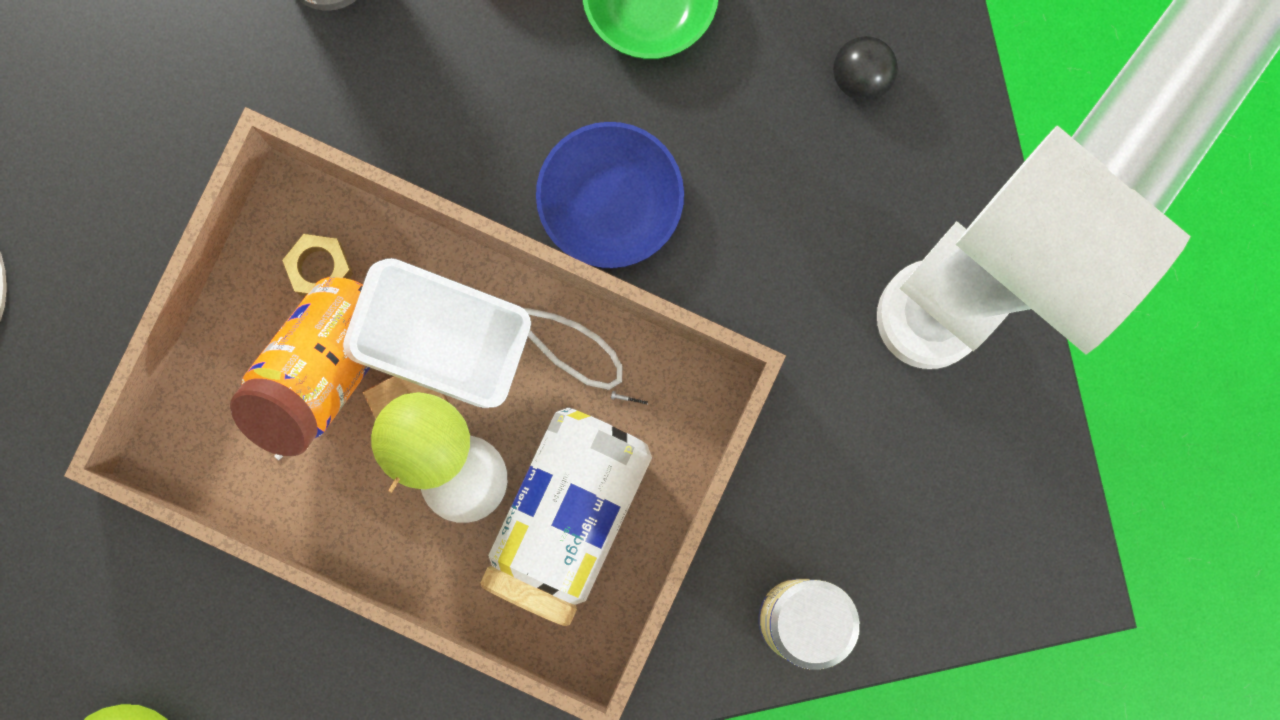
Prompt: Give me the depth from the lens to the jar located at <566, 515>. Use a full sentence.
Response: From the viewpoint of this photo, the jar located at <566, 515> is 4.3 ft away.

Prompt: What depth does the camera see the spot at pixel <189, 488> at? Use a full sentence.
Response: The camera sees the spot at pixel <189, 488> at a depth of 4.5 ft.

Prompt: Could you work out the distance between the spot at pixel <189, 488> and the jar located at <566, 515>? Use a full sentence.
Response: In the real scene, the spot at pixel <189, 488> and the jar located at <566, 515> are separated by 0.9 ft, point to point.

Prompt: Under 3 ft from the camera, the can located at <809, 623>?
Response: no

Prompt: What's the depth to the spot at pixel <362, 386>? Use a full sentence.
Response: Measured from the camera, the spot at pixel <362, 386> is 4.5 ft away.

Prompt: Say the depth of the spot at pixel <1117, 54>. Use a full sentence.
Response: Relative to the camera, the spot at pixel <1117, 54> sits at a depth of 7.2 ft.

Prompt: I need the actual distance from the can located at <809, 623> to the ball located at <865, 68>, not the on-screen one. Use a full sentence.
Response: The can located at <809, 623> and the ball located at <865, 68> are 1.2 ft apart.

